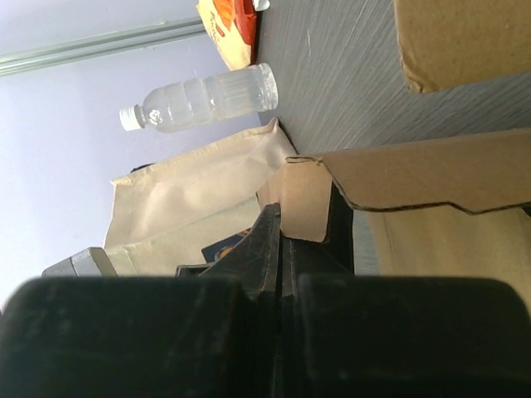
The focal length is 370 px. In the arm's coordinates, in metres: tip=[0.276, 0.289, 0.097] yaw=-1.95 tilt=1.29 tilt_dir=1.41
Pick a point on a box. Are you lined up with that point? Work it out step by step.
Box: pixel (443, 200)
Spot straight below the gripper: (460, 169)
Offset right in the picture ≈ 0.029 m (measured in the arm's xy plane; from this camera angle, the point appears left of the landing spot)
Offset up in the picture ≈ 0.058 m (measured in the arm's xy plane; from this camera angle, the point appears below the landing spot)
Picture right, in the arm's axes = (cos(yaw), sin(yaw)) = (cos(-1.95), sin(-1.95)) = (-0.370, -0.929)
Picture up, in the arm's axes = (-sin(yaw), cos(yaw)) = (0.929, -0.370)
Move = offset right × picture right + offset up × picture up = 0.029 × (-0.370, -0.929) + 0.058 × (0.929, -0.370) = (0.043, -0.048) m
Goal = tip + move = (0.276, 0.289) + (0.043, -0.048) = (0.319, 0.241) m
Length of the move = √(0.043² + (-0.048)²) = 0.064 m
Lined up (within 0.02 m)? 0.064 ≥ 0.02, so no
